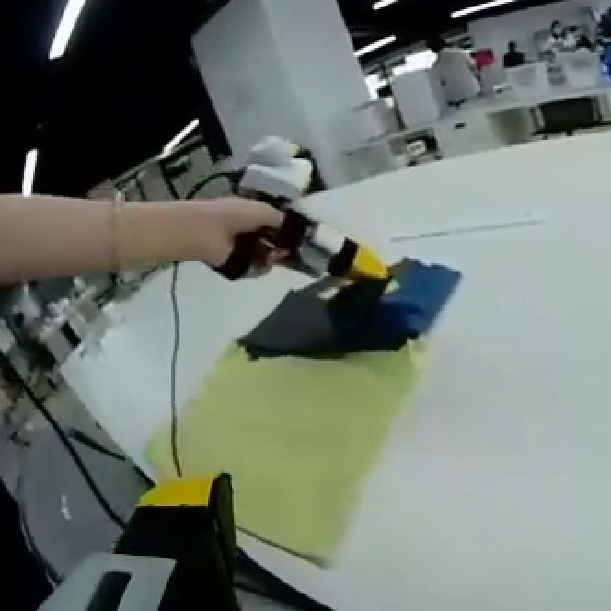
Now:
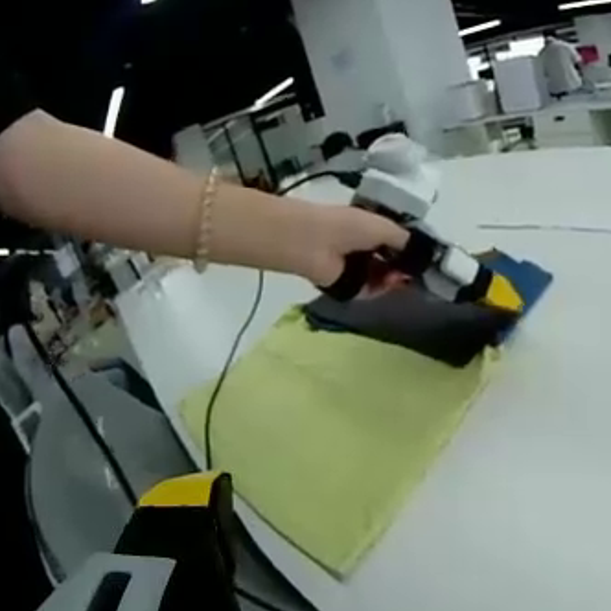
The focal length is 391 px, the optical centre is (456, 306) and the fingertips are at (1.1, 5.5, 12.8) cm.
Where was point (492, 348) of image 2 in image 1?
[415, 347]
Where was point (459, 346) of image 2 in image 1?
[384, 350]
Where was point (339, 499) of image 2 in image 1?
[306, 497]
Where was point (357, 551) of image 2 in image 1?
[333, 538]
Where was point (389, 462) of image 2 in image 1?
[345, 460]
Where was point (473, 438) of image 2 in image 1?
[412, 425]
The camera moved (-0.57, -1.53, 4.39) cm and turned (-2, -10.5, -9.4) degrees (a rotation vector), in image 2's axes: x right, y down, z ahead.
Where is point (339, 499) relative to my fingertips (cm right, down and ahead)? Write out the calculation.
In image 1: (306, 497)
Lens distortion: significant, but it mostly cancels in the depth
With the camera's turn undone = (306, 497) rotated by (2, 10.5, 9.4) degrees = (359, 451)
Disparity in y = 451 - 499 = -48 px
Pixels from centre = 451 - 306 = 145 px
Depth = (focal length * move down - pixels from centre * move ahead) / disparity = (391 * (-1.53) - 145 * 4.39) / (-48) = (-598.23 - 636.55) / (-48) = -1234.78 / (-48) = 25.7 cm
Right of the camera ~ -8.7 cm
Down from the camera ~ 14.4 cm
From the fingertips = (right, down, depth) - fingertips = (-8.7, 14.4, 25.7) - (1.1, 5.5, 12.8) = (-9.8, 8.9, 12.9) cm
Between the fingers? no
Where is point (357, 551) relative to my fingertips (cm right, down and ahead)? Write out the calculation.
In image 1: (333, 538)
Lens distortion: too large to triangulate
Depth ~ 22.6 cm
Right of the camera ~ -6.8 cm
Down from the camera ~ 16.9 cm
From the fingertips = (right, down, depth) - fingertips = (-6.8, 16.9, 22.6) - (1.1, 5.5, 12.8) = (-7.9, 11.4, 9.8) cm
Between the fingers? no
